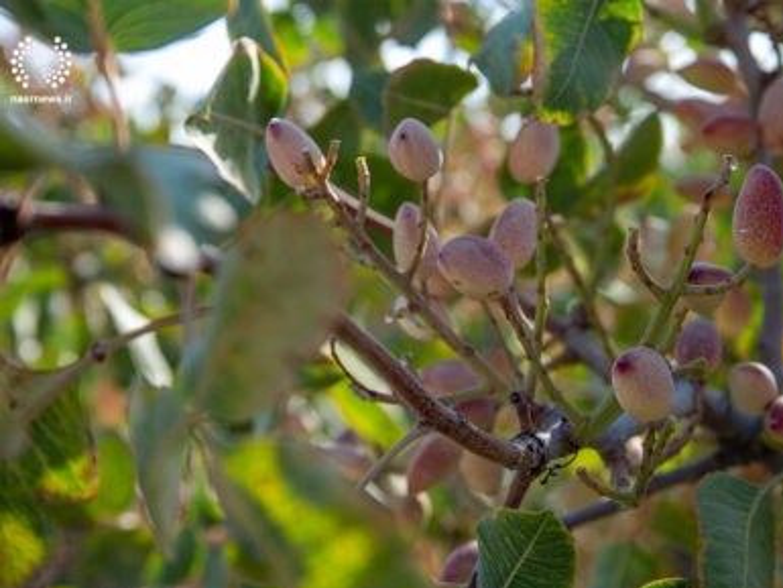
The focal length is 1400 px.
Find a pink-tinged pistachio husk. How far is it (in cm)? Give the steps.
Position in the image: (761, 218)
Opposite edges: (759, 265), (763, 165)
Apparent size = √((763 − 759)² + (265 − 165)²) = 100 px
Physical size ≈ 2.3 cm
Depth = focal length × physical size ÷ apparent size = 1400 × 2.3 ÷ 100 = 32.2 cm
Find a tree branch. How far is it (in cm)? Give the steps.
Position in the image: (430, 401)
Opposite edges: (334, 326), (533, 466)
Apparent size = √((533 − 334)² + (466 − 326)²) = 243 px
Physical size ≈ 5.1 cm
Depth = focal length × physical size ÷ apparent size = 1400 × 5.1 ÷ 243 = 29.4 cm
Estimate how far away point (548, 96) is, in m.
0.36
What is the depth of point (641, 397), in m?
0.30
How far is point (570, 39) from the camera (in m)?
0.36
